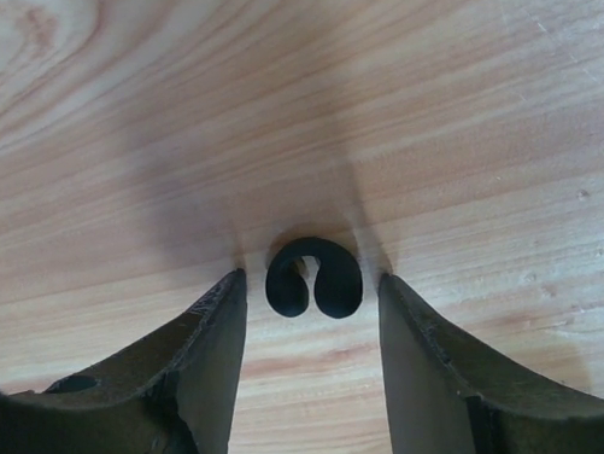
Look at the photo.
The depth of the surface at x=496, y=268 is 5.7 in.
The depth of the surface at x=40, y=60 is 4.5 in.
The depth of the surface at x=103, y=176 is 5.2 in.
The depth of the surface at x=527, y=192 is 5.0 in.
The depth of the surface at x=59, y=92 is 4.7 in.
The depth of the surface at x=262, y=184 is 5.2 in.
